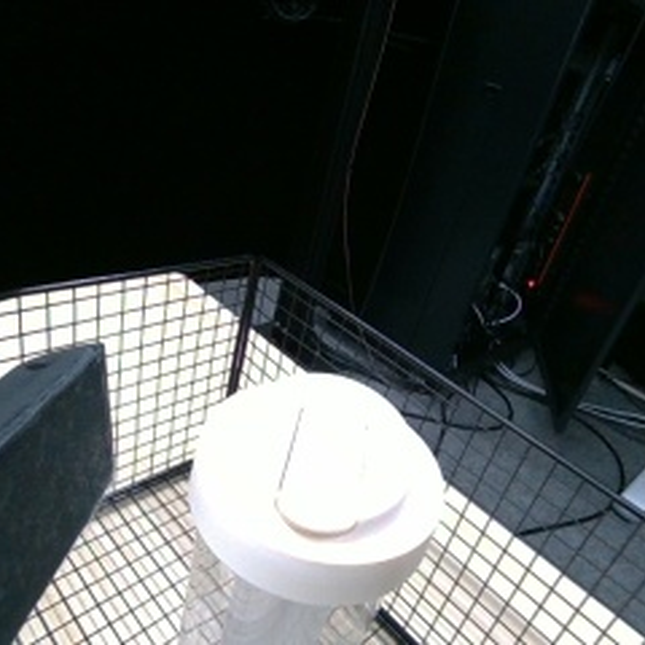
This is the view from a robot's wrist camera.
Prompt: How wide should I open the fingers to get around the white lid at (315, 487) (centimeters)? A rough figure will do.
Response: 8 centimeters

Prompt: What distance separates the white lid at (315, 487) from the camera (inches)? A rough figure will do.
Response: 7 inches

